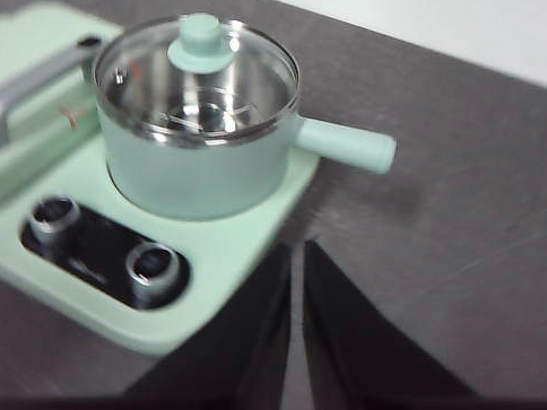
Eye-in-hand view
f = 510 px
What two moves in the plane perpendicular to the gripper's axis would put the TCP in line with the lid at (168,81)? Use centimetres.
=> Left: 10.8 cm / down: 4.2 cm.
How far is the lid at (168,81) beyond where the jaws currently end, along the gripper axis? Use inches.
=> 12.6 in.
